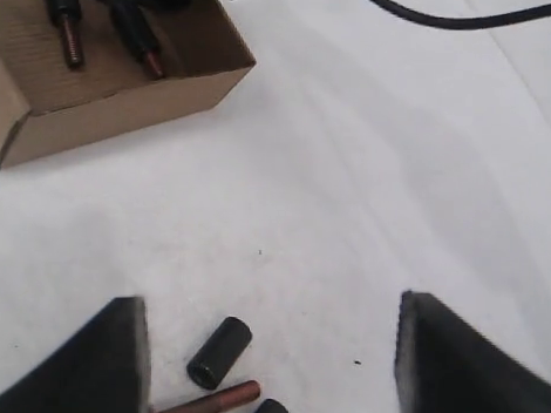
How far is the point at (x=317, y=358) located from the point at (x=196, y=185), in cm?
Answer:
They're about 12.2 cm apart.
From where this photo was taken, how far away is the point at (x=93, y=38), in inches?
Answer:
I'd say 13.3 in.
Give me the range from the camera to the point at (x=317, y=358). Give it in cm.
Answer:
It's roughly 34.0 cm from the lens.
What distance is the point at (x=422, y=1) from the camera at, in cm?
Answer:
Close to 62.1 cm.
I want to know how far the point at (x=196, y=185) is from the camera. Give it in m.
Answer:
I'd estimate 0.339 m.
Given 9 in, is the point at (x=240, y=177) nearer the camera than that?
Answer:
no
